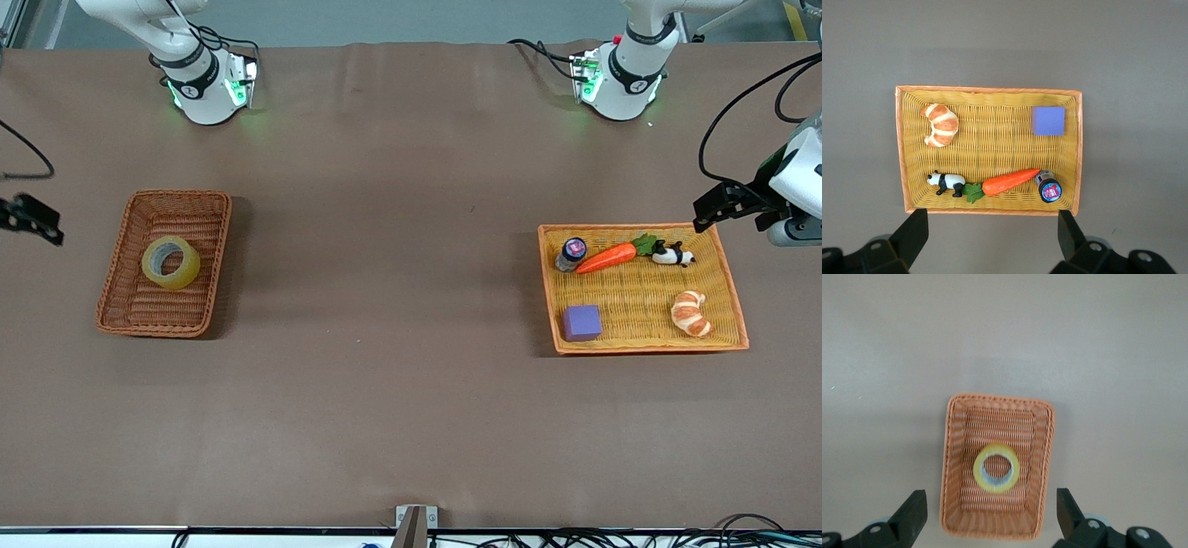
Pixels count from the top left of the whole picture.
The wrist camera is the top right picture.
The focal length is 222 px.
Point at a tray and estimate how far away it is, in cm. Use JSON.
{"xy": [905, 148], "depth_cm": 48.6}
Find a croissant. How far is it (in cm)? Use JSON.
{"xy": [940, 124], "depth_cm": 48.2}
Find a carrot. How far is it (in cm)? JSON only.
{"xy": [1011, 181], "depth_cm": 52.5}
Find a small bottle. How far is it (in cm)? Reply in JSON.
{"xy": [1049, 191], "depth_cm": 47.0}
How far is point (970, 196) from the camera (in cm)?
50.8
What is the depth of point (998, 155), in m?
0.54
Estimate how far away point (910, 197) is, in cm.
50.1
